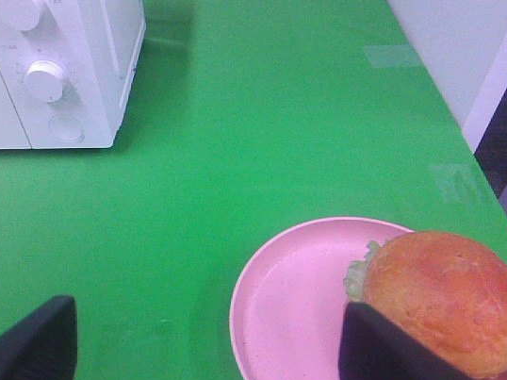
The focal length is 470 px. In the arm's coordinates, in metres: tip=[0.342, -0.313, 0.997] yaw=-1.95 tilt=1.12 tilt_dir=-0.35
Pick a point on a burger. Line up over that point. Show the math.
Burger: at (444, 297)
Where the gripper would land: below the image
Gap right in the image: about 0.118 m
Gap up in the image: about 0.075 m
Image right, in the arm's axes = (cos(yaw), sin(yaw)) = (cos(-1.95), sin(-1.95)) = (-0.370, -0.929)
Image up, in the arm's axes = (-sin(yaw), cos(yaw)) = (0.929, -0.370)
Move = gap right * image right + gap up * image up = 0.118 * (-0.370, -0.929) + 0.075 * (0.929, -0.370) = (0.026, -0.137) m
Target = tip + move = (0.342, -0.313) + (0.026, -0.137) = (0.368, -0.450) m
Distance to move = sqrt(0.026^2 + (-0.137)^2) = 0.139 m
Already lined up (within 0.02 m)? 0.139 >= 0.02, so no
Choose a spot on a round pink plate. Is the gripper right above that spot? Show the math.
Round pink plate: at (288, 322)
Where the gripper would land: below the image
Gap right in the image: about 0.050 m
Gap up in the image: about 0.113 m
Image right, in the arm's axes = (cos(yaw), sin(yaw)) = (cos(-1.95), sin(-1.95)) = (-0.370, -0.929)
Image up, in the arm's axes = (-sin(yaw), cos(yaw)) = (0.929, -0.370)
Move = gap right * image right + gap up * image up = 0.050 * (-0.370, -0.929) + 0.113 * (0.929, -0.370) = (0.086, -0.088) m
Target = tip + move = (0.342, -0.313) + (0.086, -0.088) = (0.428, -0.401) m
Distance to move = sqrt(0.086^2 + (-0.088)^2) = 0.123 m
Lined up (within 0.02 m)? 0.123 >= 0.02, so no
